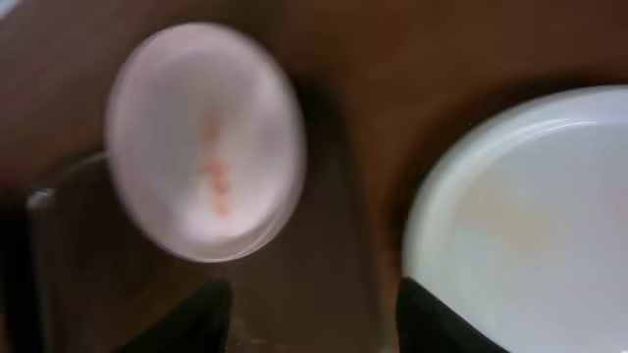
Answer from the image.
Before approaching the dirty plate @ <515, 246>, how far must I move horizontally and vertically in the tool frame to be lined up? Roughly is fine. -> right by 12 centimetres, down by 5 centimetres
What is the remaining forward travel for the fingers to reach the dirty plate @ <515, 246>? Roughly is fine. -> 9 centimetres
